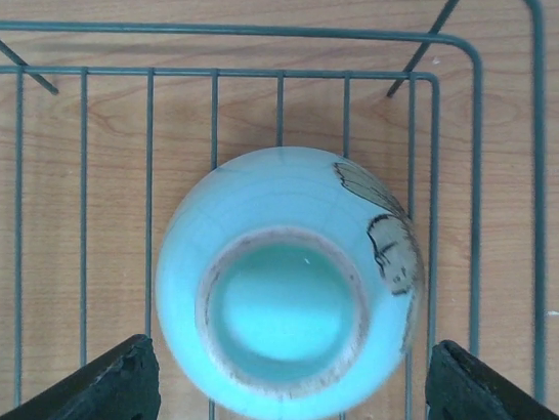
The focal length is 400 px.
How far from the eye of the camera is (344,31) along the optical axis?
0.505 ft

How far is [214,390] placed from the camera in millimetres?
135

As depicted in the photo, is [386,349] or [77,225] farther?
[77,225]

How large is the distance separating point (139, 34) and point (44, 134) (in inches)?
2.83

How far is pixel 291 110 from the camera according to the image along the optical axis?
208 millimetres

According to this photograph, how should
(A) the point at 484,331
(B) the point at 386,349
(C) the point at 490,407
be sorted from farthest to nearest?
(A) the point at 484,331
(B) the point at 386,349
(C) the point at 490,407

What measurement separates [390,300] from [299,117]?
4.33 inches

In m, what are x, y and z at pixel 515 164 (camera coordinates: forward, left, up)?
(0.203, -0.122, 0.024)

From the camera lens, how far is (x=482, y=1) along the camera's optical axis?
8.25 inches

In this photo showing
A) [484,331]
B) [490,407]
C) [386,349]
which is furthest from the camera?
[484,331]

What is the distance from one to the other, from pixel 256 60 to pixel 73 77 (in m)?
0.10

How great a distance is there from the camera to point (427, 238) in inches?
7.96

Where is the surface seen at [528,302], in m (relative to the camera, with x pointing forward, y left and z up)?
(0.198, -0.127, -0.047)

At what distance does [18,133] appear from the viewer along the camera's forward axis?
0.20m

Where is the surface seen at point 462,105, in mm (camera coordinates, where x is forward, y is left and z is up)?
(206, -95, 55)

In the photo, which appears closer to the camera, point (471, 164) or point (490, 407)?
point (490, 407)

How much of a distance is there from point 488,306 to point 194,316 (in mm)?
151

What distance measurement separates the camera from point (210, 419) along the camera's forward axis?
7.70 inches

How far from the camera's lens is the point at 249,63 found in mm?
210

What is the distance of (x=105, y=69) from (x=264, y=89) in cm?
7.8

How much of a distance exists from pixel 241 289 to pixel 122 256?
0.10 m

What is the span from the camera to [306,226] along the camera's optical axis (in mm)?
130

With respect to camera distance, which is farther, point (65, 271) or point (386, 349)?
point (65, 271)
